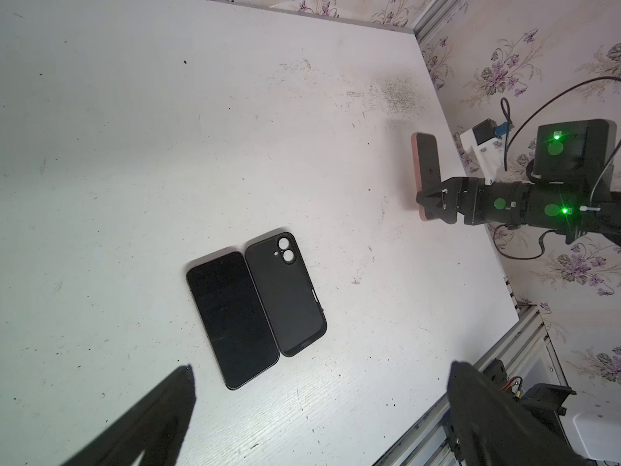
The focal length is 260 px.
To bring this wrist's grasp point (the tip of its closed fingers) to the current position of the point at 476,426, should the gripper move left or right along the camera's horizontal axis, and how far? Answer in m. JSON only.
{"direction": "right", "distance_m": 0.047}

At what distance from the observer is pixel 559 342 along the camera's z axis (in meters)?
0.62

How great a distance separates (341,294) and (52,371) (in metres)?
0.33

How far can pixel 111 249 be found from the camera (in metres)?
0.30

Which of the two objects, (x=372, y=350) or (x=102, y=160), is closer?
(x=102, y=160)

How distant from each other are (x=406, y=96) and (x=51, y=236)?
638 millimetres

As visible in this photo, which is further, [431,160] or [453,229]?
[453,229]

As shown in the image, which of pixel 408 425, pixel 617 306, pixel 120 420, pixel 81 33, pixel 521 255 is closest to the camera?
pixel 120 420

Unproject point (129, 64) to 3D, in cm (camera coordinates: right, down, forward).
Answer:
(-23.3, -20.4, 34.9)

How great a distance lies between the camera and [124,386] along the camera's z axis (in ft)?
0.93

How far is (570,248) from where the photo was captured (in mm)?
554

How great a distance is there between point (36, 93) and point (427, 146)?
1.799 ft

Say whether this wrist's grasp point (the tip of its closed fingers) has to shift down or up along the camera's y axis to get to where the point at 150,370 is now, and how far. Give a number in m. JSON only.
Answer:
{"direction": "down", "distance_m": 0.090}

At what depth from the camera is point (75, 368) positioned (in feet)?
0.89

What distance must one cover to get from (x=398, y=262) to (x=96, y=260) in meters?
0.43

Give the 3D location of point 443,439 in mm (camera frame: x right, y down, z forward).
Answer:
(228, 329, 438)

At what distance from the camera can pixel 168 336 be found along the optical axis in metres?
0.31

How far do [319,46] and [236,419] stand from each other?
581mm

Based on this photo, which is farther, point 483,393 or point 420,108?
point 420,108

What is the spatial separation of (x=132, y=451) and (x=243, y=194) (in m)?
0.33

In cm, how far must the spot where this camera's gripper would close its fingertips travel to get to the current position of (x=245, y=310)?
26.4

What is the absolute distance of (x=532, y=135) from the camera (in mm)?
561

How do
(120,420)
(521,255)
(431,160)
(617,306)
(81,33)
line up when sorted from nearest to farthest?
(120,420), (81,33), (431,160), (617,306), (521,255)

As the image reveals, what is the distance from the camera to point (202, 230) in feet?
1.13

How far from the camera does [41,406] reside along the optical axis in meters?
0.26

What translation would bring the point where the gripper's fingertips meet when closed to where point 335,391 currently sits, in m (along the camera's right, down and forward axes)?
(0.033, 0.163, 0.282)

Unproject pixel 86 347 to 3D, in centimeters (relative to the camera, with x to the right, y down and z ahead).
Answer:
(-22.5, 10.8, 27.8)
